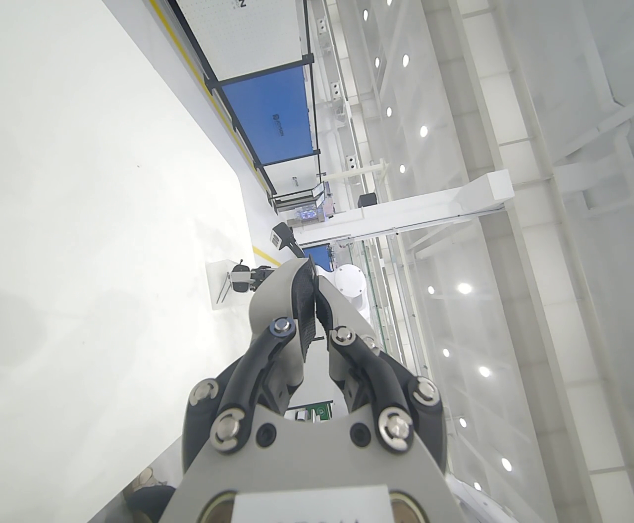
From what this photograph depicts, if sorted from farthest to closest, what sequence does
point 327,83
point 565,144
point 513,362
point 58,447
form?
point 327,83, point 513,362, point 565,144, point 58,447

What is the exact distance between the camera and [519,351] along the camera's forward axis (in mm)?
2632

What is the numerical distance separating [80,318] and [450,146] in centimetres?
391.6

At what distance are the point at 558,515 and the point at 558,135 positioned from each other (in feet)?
13.51

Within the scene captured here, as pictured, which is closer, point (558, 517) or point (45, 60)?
point (45, 60)

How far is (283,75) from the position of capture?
154.8cm

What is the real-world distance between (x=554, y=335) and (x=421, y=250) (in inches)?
84.90

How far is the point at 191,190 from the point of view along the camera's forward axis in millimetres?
435

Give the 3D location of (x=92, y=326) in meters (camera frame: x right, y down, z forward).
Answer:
(-0.203, 0.061, 0.209)

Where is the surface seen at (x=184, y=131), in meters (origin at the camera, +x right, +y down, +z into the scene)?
(-0.244, -0.260, 0.439)

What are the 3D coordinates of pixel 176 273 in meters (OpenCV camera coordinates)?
(-0.207, 0.017, 0.348)

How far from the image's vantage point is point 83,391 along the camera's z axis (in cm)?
19.1

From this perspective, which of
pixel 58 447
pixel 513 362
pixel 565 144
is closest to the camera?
pixel 58 447

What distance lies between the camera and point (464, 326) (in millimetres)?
3366

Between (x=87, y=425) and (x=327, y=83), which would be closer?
(x=87, y=425)

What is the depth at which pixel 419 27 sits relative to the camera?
3.08 metres

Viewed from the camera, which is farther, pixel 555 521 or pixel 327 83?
pixel 327 83

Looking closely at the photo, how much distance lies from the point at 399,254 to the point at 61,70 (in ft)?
16.03

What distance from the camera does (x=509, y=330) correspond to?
270.9 centimetres

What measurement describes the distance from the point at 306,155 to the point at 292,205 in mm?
1013

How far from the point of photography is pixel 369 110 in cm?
429.1

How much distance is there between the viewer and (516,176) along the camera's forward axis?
7.846 feet

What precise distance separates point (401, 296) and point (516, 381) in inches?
83.93
